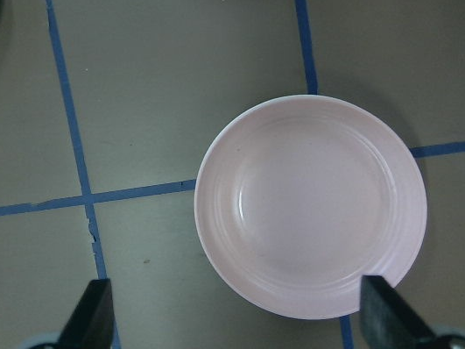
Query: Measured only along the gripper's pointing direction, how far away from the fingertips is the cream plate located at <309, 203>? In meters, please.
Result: I'd say 0.230 m.
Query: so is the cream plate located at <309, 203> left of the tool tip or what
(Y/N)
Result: N
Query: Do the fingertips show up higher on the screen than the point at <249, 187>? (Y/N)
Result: N.
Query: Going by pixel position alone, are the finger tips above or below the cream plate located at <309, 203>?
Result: The finger tips appear below the cream plate located at <309, 203> in the picture.
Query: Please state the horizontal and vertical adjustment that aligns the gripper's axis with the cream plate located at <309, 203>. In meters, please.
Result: You'd move 0.089 m right and 0.030 m down.
